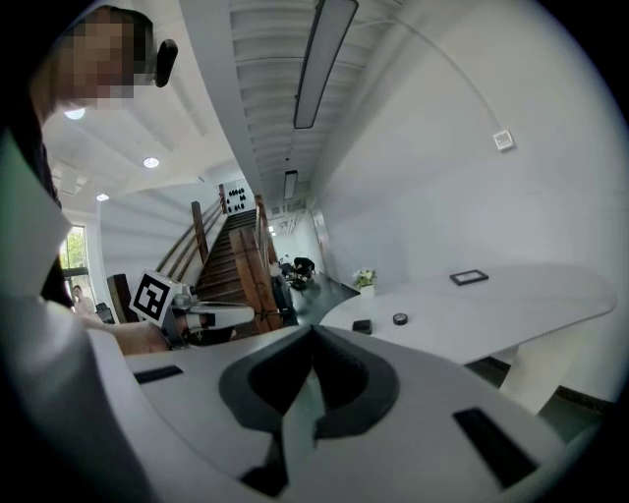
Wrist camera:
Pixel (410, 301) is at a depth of 54 cm.
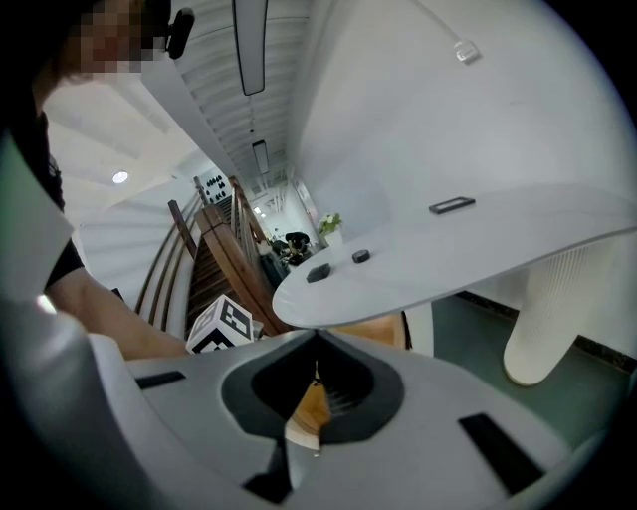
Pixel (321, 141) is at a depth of 157 cm.
